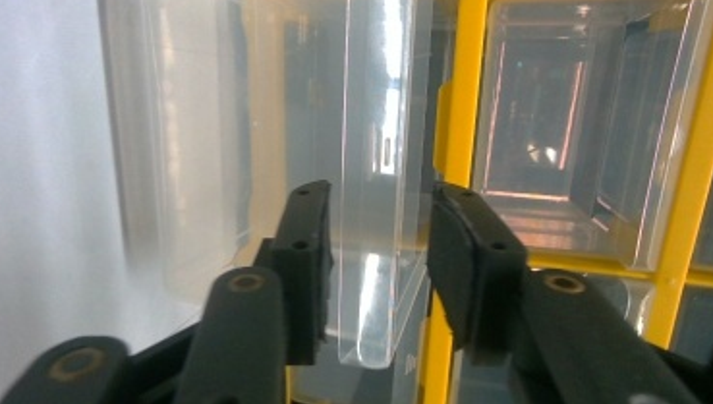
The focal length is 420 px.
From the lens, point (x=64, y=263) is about 129 mm away.
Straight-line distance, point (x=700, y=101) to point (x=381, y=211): 151 mm.
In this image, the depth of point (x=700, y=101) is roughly 166 mm.
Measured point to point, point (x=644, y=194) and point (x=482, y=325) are 148 mm apart.
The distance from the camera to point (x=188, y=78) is 178 mm.
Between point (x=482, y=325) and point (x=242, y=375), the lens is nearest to point (x=242, y=375).
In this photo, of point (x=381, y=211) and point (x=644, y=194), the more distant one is point (x=644, y=194).
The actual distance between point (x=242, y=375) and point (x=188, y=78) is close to 158 mm.
